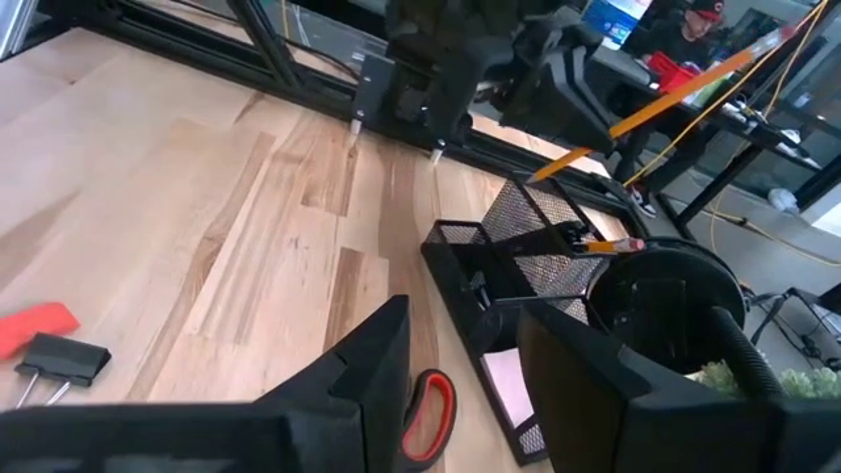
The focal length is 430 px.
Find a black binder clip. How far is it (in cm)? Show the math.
Position in the image: (66, 360)
Edges: (62, 338), (64, 395)
Apparent span = √((64 - 62)² + (395 - 338)²) = 57 px
True span ≈ 2.8 cm
Depth = focal length · true span / apparent span = 430 · 2.8 / 57 = 21.1 cm
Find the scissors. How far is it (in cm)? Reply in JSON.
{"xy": [434, 380], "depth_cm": 29.5}
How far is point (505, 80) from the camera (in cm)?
29.1
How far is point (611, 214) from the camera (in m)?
0.63
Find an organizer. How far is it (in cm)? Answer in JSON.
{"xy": [503, 262], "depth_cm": 37.8}
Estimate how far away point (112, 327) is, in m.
0.24
